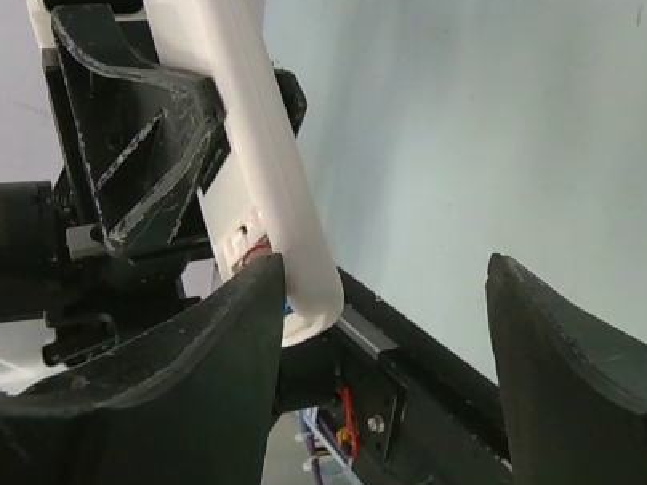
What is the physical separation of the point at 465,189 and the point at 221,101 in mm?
282

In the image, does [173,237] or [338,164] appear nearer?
[173,237]

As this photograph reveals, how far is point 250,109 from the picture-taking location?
16.4cm

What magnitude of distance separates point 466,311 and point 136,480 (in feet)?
1.24

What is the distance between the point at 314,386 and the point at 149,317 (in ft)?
0.70

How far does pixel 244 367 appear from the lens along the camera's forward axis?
0.11 m

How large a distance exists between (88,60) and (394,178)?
30.4cm

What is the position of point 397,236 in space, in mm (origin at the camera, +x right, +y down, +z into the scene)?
(59, -5, 492)

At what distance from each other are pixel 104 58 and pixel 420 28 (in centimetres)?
29.0

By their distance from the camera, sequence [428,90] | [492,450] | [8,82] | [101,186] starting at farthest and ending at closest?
[8,82], [428,90], [492,450], [101,186]

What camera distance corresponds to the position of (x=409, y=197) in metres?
0.48

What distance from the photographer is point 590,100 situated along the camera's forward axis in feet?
1.07

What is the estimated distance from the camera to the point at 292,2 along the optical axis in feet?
2.06

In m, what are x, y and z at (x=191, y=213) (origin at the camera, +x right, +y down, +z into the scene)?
(-0.046, -0.011, 0.226)

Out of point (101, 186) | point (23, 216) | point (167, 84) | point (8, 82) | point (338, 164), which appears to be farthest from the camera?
point (8, 82)

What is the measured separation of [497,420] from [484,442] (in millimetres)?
17

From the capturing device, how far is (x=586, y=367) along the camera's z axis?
8.0cm

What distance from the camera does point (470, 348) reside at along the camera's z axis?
42.7 centimetres

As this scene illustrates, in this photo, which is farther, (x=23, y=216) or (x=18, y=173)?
(x=18, y=173)

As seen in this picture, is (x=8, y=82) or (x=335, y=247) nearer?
(x=335, y=247)

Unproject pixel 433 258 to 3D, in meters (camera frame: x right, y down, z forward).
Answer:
(0.081, 0.011, 0.455)

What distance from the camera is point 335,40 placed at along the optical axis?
1.832 ft

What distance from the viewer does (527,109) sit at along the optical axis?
36.7 centimetres
